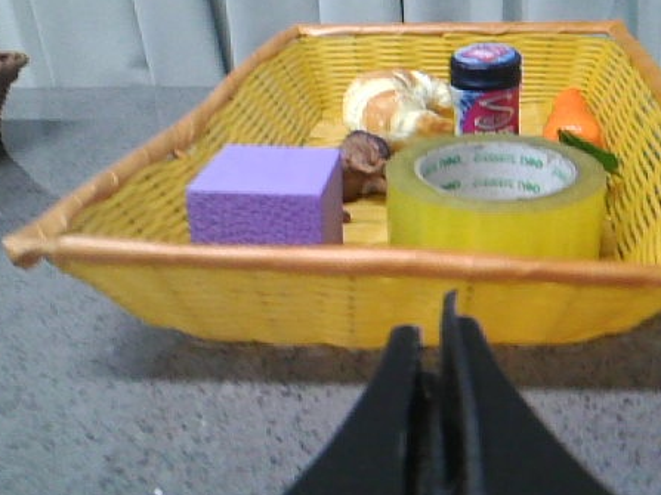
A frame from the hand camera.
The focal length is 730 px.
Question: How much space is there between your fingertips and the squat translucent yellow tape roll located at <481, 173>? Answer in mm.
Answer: 297

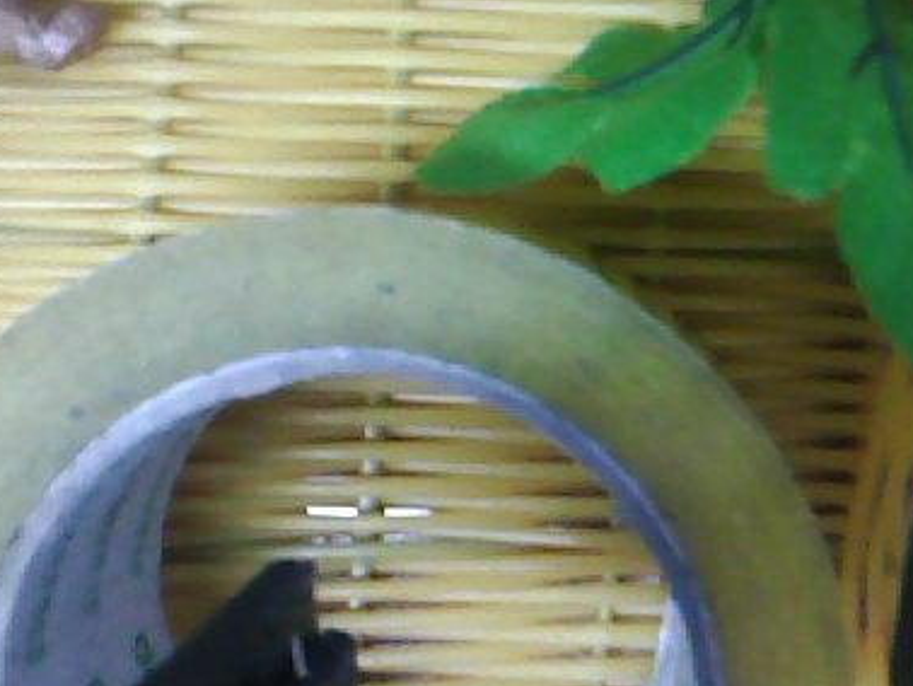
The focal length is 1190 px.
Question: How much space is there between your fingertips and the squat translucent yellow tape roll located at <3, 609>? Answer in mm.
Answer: 69

